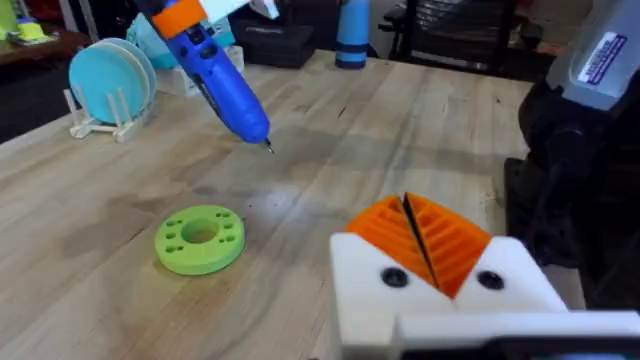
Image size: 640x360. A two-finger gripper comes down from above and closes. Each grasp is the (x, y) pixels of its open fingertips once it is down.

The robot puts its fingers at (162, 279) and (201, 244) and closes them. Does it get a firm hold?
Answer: Yes

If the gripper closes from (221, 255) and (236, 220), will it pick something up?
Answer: No

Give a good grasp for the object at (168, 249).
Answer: [[190, 295], [201, 236]]

